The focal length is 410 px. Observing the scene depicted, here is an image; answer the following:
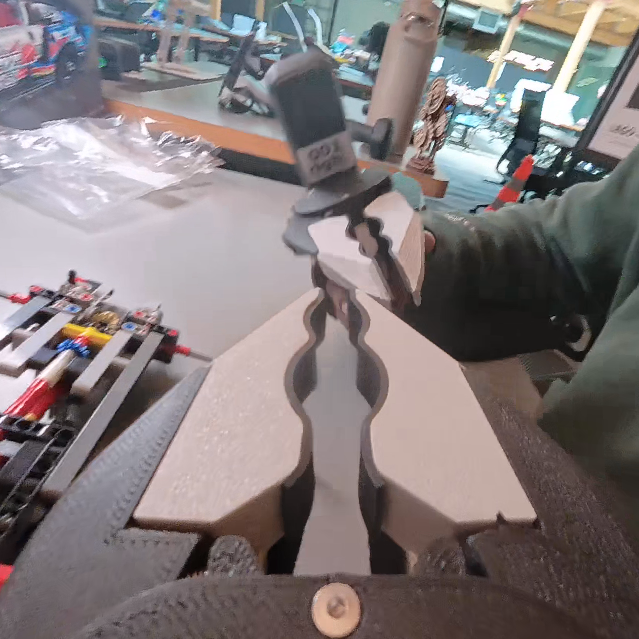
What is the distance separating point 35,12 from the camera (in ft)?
1.696

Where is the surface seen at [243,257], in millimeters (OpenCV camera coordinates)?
(-81, -66, 451)

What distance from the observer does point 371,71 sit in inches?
132.56

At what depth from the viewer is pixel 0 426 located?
17.2 cm

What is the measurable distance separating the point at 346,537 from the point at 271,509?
164 mm

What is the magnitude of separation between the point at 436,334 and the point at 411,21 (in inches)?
23.69

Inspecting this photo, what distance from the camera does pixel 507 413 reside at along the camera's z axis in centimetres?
8.2

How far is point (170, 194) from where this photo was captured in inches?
22.02

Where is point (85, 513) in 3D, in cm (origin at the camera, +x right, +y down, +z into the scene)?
(-3.7, 3.1, 6.6)

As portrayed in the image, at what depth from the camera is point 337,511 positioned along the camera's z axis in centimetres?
22.0

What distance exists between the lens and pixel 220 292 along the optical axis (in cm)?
38.4

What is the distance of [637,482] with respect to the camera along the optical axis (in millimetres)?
218

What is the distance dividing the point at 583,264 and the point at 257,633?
0.418m

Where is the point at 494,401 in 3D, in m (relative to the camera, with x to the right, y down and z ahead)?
(0.038, 0.018, 0.085)

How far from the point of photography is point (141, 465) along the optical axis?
74mm
